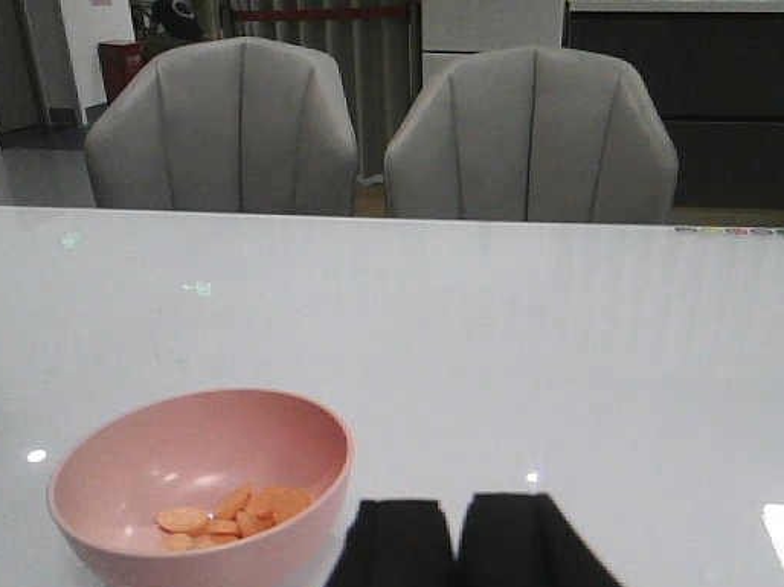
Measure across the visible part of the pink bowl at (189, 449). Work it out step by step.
Actual span ≈ 12.9 cm
Edge pixels: (75, 553), (350, 435)
Apparent span = √((350 − 75)² + (553 − 435)²) = 299 px
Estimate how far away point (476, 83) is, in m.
1.264
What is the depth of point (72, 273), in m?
0.745
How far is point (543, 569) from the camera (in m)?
0.091
